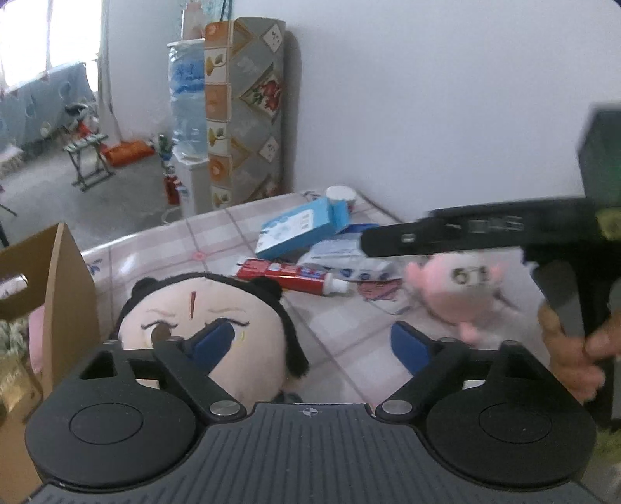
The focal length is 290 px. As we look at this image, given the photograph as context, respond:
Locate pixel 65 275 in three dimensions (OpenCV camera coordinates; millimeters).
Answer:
(-250, 19, 217)

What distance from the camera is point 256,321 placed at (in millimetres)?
199

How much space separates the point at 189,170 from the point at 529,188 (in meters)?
0.908

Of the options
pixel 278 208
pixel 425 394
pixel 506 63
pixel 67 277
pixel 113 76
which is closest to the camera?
pixel 425 394

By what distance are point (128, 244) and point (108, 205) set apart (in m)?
1.242

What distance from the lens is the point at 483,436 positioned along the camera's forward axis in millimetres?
45

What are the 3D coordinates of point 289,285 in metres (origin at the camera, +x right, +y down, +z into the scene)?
(-0.027, 0.035, 0.343)

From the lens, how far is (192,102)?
76.5cm

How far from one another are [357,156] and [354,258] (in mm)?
307

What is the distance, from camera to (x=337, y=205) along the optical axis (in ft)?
1.286

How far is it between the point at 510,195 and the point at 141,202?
1.550m

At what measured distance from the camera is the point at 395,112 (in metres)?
0.450

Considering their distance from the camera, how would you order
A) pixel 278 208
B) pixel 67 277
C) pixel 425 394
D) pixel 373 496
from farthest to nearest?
pixel 278 208
pixel 67 277
pixel 425 394
pixel 373 496

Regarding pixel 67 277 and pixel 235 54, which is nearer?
pixel 67 277

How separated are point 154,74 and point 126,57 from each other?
0.299 meters

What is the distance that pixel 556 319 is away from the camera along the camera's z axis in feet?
0.387

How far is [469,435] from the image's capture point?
47 mm

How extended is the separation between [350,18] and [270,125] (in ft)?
1.103

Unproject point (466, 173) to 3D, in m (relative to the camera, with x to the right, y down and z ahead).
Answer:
(0.230, -0.122, 0.377)

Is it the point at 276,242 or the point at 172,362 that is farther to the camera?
the point at 276,242

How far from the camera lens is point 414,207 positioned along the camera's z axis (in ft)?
1.590

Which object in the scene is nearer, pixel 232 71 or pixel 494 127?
pixel 494 127

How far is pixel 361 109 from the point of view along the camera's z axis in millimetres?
512
